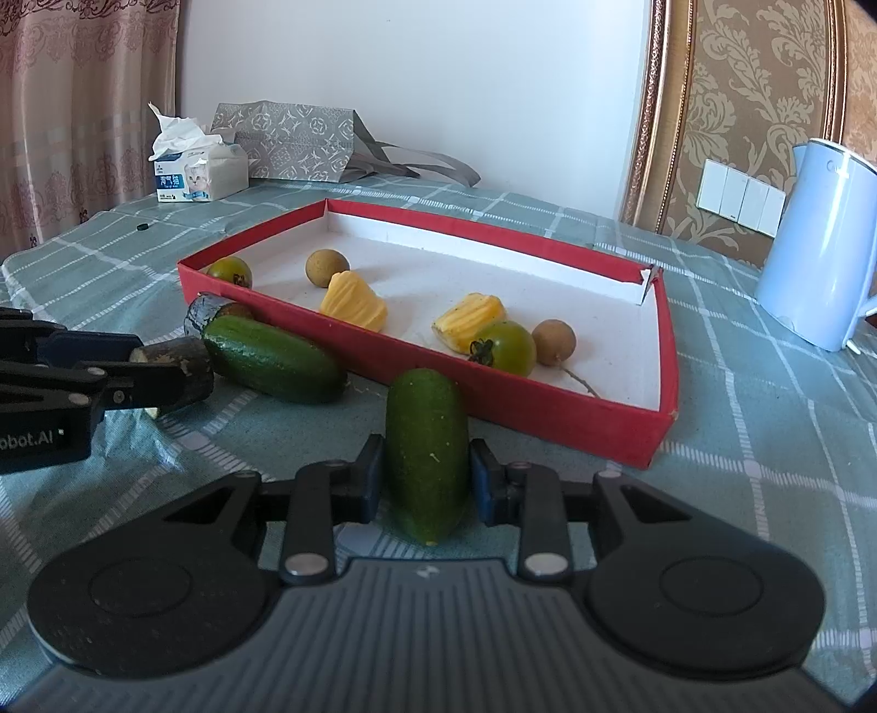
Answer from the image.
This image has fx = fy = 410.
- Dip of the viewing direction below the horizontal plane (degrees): 36
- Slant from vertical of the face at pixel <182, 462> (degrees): 90
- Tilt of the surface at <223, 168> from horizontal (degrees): 88
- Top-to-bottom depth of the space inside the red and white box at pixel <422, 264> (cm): 3.2
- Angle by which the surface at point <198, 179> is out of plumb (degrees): 2
